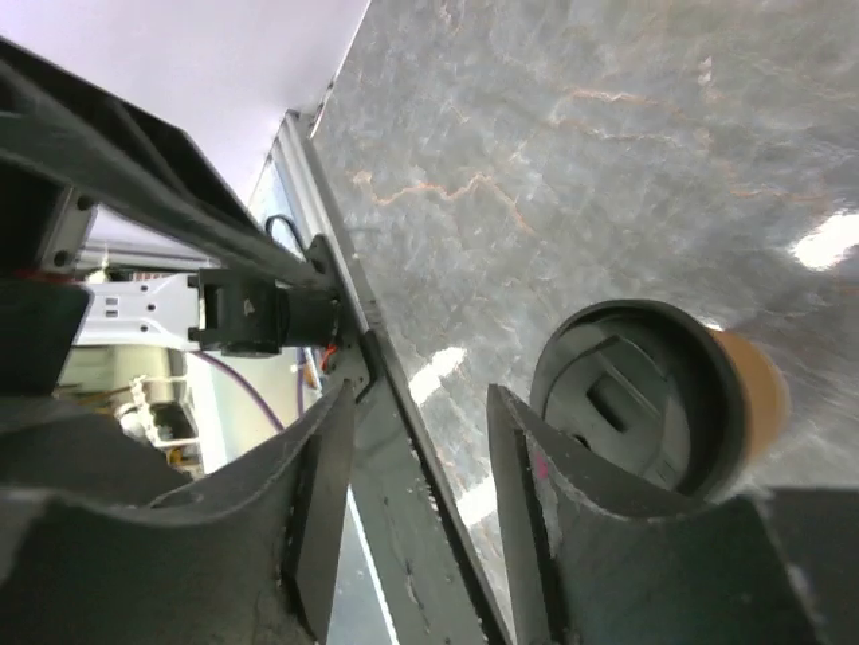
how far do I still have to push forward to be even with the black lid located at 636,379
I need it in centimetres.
I'd say 2.5 centimetres.
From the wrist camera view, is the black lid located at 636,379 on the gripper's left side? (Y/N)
N
